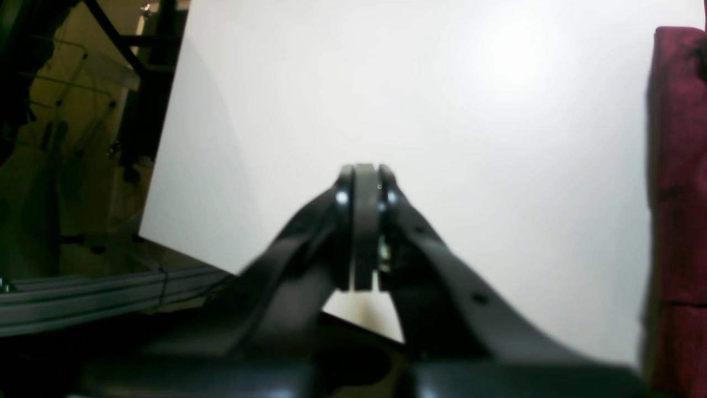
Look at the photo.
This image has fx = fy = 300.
What depth does the camera see the surface at (121,230) at, in metres?
1.267 metres
Compare the depth of the surface at (209,74) and the surface at (516,97). Which is farther?
the surface at (209,74)
camera to the surface at (242,255) longer than camera to the surface at (128,214)? Return a boolean.
false
between the surface at (141,61) and the surface at (703,52) which is further from camera
the surface at (141,61)
